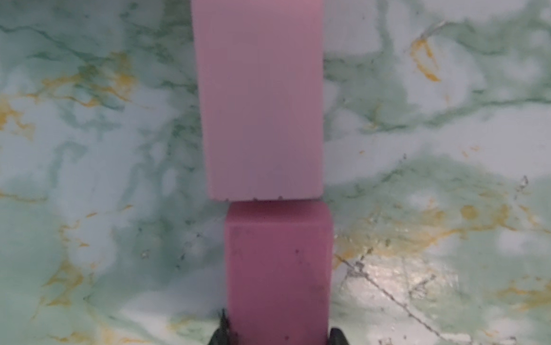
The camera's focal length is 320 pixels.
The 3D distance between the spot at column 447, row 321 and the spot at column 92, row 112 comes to thirteen centimetres.
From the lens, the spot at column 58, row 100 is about nine centimetres away.
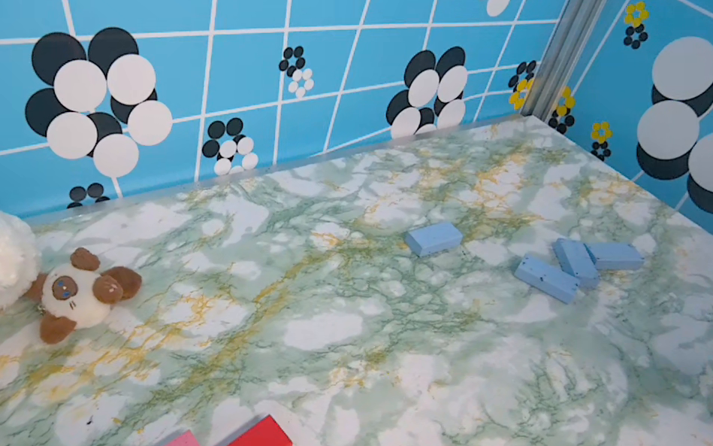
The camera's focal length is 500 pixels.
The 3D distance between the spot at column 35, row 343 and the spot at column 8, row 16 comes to twenty-nine centimetres.
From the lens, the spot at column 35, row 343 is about forty-one centimetres away.
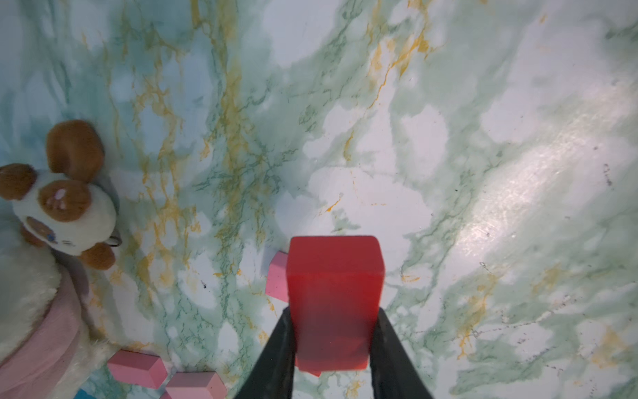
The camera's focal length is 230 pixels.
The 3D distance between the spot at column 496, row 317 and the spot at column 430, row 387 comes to eight centimetres.
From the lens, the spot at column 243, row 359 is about twenty-four centimetres away.
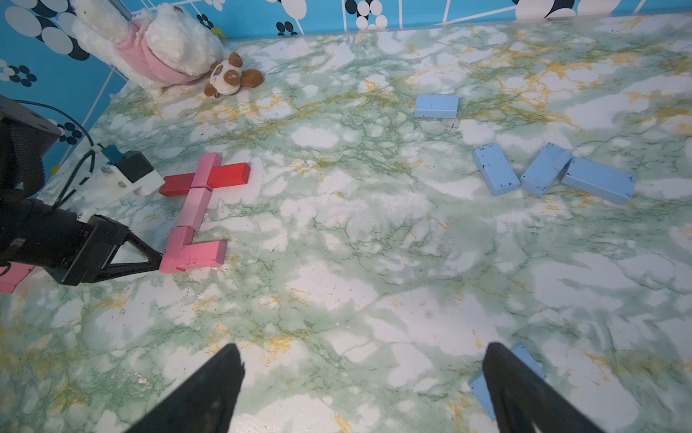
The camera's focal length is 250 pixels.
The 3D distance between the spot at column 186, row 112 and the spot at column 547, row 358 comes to sixty-six centimetres.
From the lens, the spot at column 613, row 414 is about twenty centimetres away.
